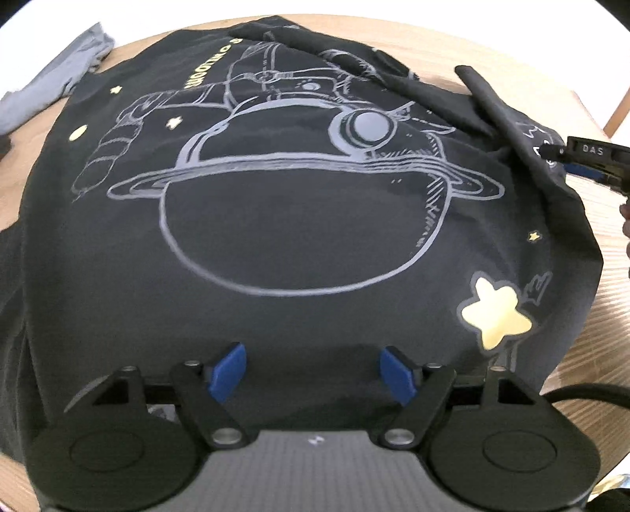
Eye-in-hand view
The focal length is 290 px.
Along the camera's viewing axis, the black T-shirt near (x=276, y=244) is 18.1 centimeters out.
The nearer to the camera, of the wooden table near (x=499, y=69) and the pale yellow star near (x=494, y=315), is the pale yellow star.
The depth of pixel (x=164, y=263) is 17.2 centimeters.
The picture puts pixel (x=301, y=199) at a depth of 19.7 centimeters.
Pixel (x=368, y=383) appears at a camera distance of 15.2 centimeters.
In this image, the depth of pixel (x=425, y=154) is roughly 22.3 centimeters.
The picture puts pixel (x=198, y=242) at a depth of 17.9 centimeters.
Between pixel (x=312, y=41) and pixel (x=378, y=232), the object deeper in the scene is pixel (x=312, y=41).
